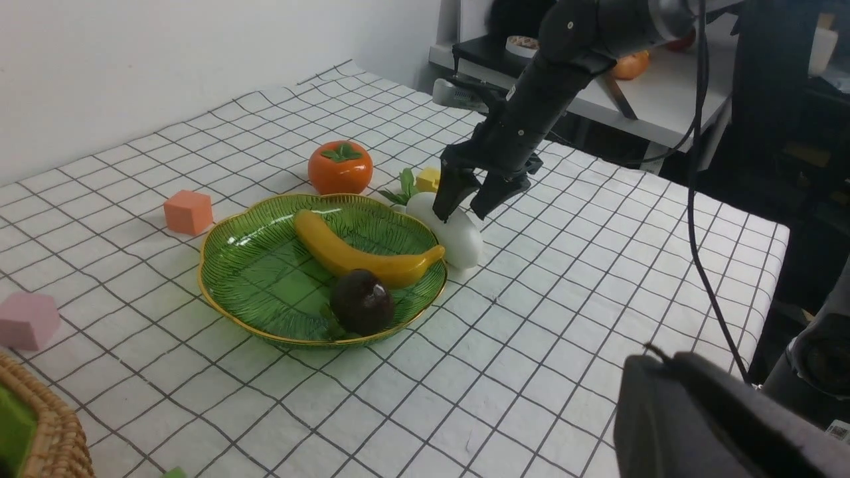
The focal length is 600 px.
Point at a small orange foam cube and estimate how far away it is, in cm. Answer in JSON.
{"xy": [187, 208], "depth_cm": 65.8}
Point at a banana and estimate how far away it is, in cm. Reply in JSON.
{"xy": [400, 269], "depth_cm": 60.6}
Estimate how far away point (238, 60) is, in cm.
93.6
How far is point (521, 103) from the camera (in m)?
0.57
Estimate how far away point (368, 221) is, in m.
0.71
